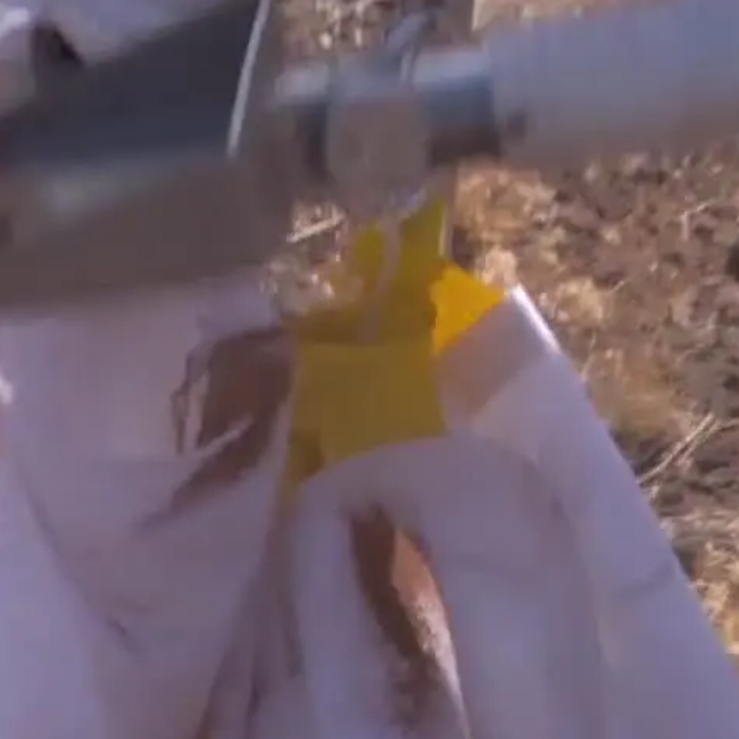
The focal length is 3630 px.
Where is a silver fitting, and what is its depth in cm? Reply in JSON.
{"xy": [374, 136], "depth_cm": 104.7}
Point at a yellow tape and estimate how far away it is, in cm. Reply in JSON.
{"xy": [383, 344], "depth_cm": 142.5}
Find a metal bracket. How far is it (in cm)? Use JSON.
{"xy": [450, 10], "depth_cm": 124.7}
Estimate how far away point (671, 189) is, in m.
2.683
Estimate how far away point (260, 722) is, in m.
1.439
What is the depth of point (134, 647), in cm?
139.3
